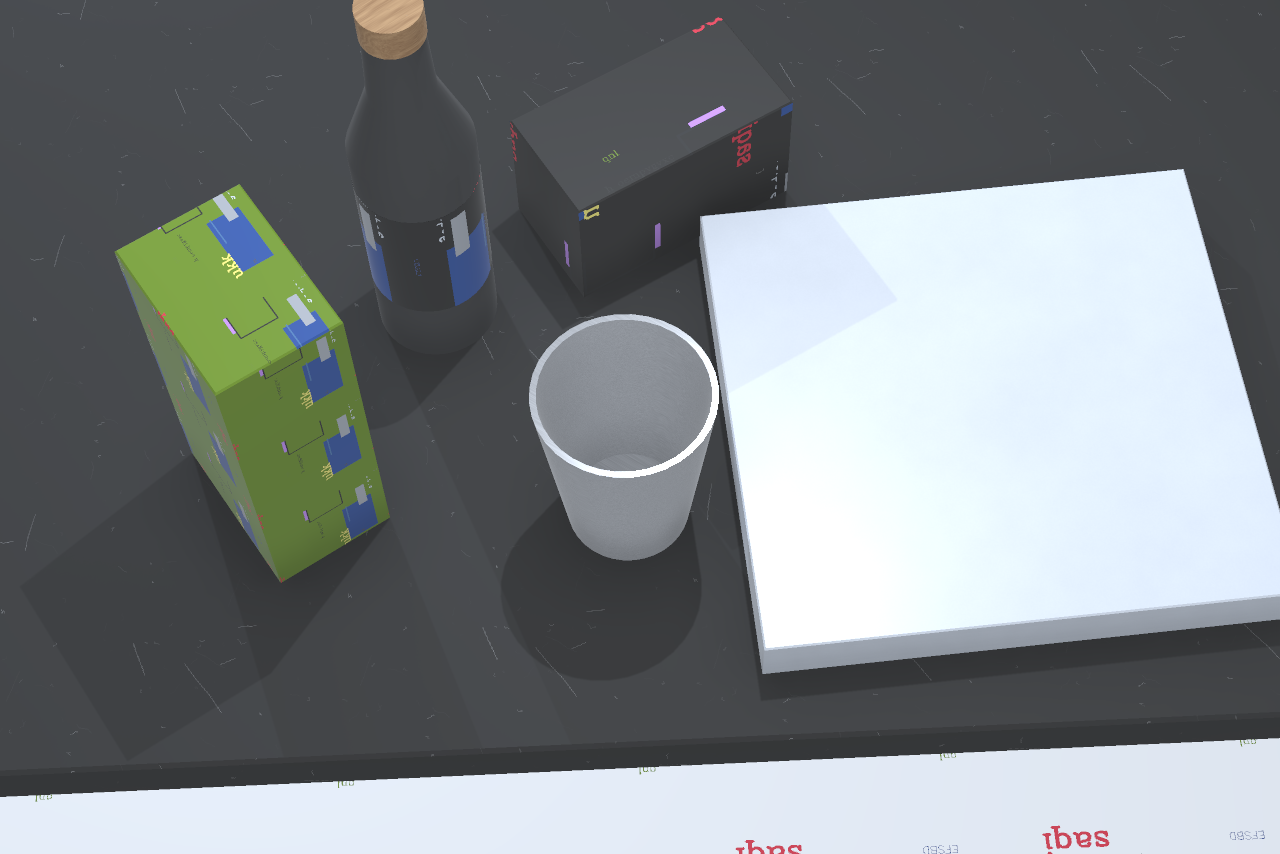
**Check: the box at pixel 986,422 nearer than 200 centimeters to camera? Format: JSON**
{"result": true}

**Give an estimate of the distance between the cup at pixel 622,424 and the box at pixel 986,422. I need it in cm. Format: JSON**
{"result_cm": 17}

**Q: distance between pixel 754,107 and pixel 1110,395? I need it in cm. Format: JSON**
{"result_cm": 22}

